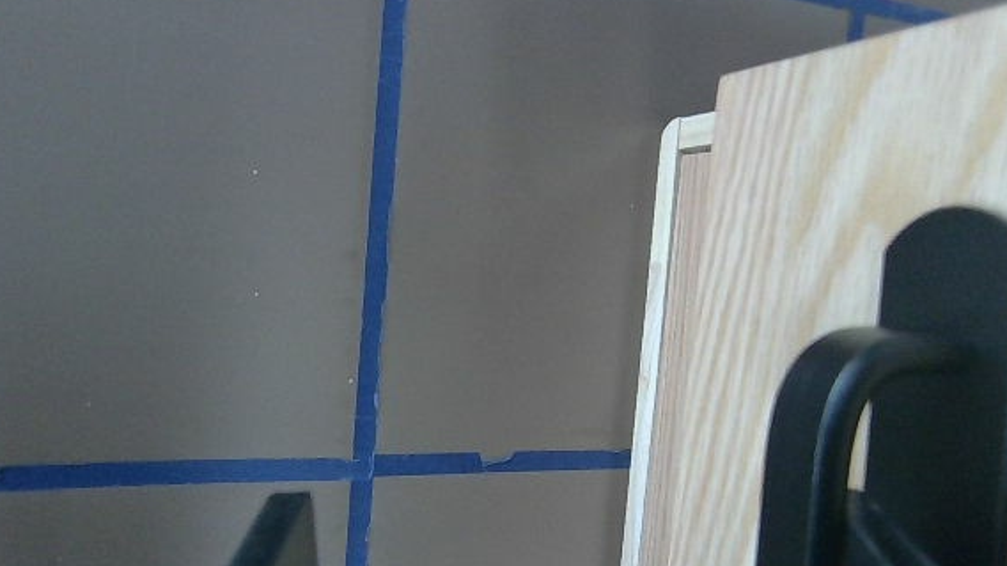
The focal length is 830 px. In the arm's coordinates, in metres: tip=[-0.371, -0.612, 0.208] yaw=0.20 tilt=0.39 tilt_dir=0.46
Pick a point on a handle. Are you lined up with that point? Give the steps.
Handle: at (809, 526)
Spot straight below the gripper: (358, 355)
Gap right in the image ≈ 0.028 m
Gap up in the image ≈ 0.006 m (as if seen from straight overhead; perspective puts the point's pixel below the landing spot)
Image right, in the arm's axes = (cos(yaw), sin(yaw)) = (cos(0.20), sin(0.20)) = (0.980, 0.199)
Image up, in the arm's axes = (-sin(yaw), cos(yaw)) = (-0.199, 0.980)
Move = gap right * image right + gap up * image up = 0.028 * (0.980, 0.199) + 0.006 * (-0.199, 0.980) = (0.026, 0.011) m
New position = tip + move = (-0.371, -0.612) + (0.026, 0.011) = (-0.345, -0.601) m
Length of the move = sqrt(0.026^2 + 0.011^2) = 0.028 m
Lined up (within 0.02 m)? 0.028 >= 0.02, so no
